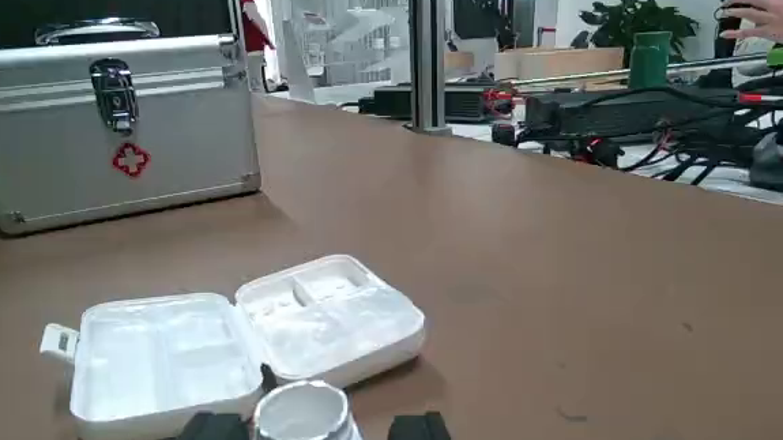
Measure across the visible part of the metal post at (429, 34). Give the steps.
Physical span: about 4.8 cm
Edge pixels: (410, 35), (443, 34)
Span in pixels = sqrt((443 - 410)^2 + (35 - 34)^2) = 33 px
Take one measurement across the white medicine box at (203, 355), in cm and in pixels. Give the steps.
Physical span: about 15.3 cm
Edge pixels: (73, 383), (419, 311)
Span in pixels = sqrt((419 - 73)^2 + (383 - 311)^2) = 353 px
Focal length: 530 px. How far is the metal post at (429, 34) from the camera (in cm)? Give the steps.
Depth = focal length * physical span / span in pixels = 530 * 4.8 / 33 = 77.1 cm
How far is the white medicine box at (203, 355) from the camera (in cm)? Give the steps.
Depth = focal length * physical span / span in pixels = 530 * 15.3 / 353 = 23.0 cm
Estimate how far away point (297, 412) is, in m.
0.151
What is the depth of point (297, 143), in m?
0.821
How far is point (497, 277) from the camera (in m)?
0.336
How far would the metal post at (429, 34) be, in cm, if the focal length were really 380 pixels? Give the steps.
Depth = focal length * physical span / span in pixels = 380 * 4.8 / 33 = 55.3 cm
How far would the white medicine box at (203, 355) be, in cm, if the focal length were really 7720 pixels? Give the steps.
Depth = focal length * physical span / span in pixels = 7720 * 15.3 / 353 = 334.6 cm
